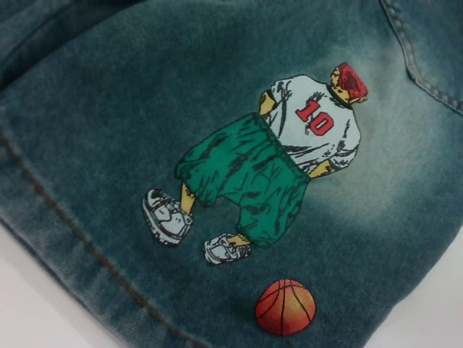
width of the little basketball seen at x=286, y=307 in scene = 2.9 cm
